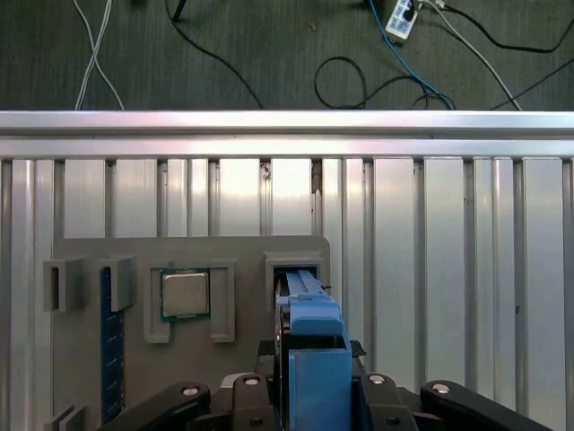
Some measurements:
What's the range from the camera to the slatted aluminium table at (x=447, y=270)? Roughly is fine. Say it as you would aloud. -> two hundred seventy-eight millimetres
I'd like the distance from the camera to the grey holder at (x=80, y=386). Roughly is fine. Say it as you would aloud. -> two hundred sixty-three millimetres
Is the camera more than 500 millimetres away from the blue memory stick at (x=110, y=350)? -> no
Quick one: depth of the small silver chip at (x=184, y=293)? Roughly is fine. Say it as you would aloud. -> two hundred fifty-six millimetres
